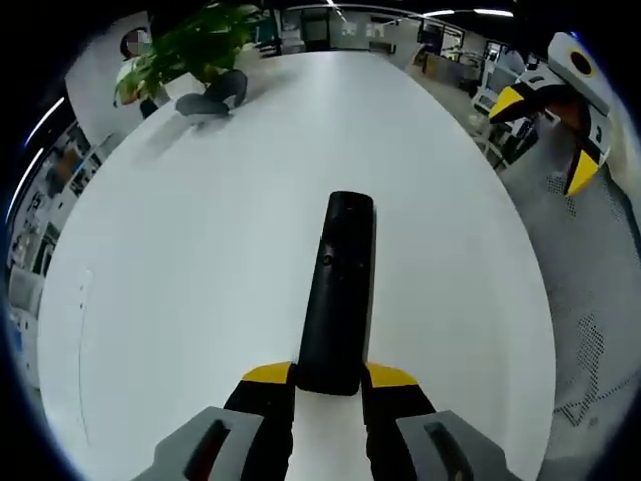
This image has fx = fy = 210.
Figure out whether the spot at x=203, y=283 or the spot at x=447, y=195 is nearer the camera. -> the spot at x=203, y=283
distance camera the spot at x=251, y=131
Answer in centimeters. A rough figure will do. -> 27 centimetres
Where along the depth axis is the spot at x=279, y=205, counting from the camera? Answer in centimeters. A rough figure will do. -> 19 centimetres
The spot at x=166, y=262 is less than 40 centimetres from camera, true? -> yes
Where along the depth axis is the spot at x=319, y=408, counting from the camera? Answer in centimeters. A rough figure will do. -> 11 centimetres
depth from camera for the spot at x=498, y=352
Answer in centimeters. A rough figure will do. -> 12 centimetres
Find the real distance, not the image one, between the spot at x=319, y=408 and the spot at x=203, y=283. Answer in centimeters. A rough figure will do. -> 13 centimetres
